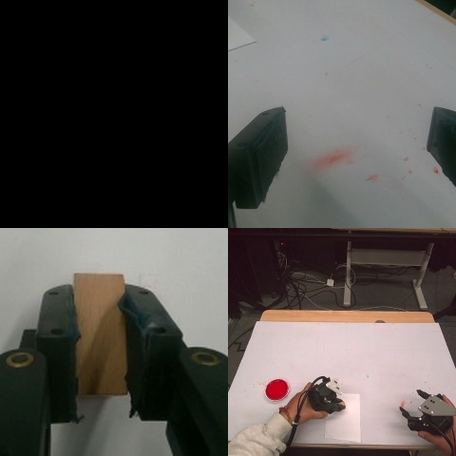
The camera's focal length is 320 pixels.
**Question:** How far is the spot at (42, 324) located from the spot at (170, 304), in centimeters?
**Answer:** 5.6 cm

**Question:** The spot at (22, 243) vs the spot at (42, 324): is the first one nearer the camera? True or false?
**Answer:** false

**Question:** Which is farther away in this picture, the spot at (9, 449) or the spot at (156, 427)?
**Answer:** the spot at (156, 427)

**Question:** Less than 20 cm between the lens and the small wooden block at pixel (99, 340)? True or false?
**Answer:** true

**Question:** Next, the distance between the spot at (22, 243) and the small wooden block at pixel (99, 340). Use centimeters.
**Answer:** 4.8 cm

**Question:** Report the depth value at the spot at (23, 299). Use centimeters.
**Answer:** 11.0 cm

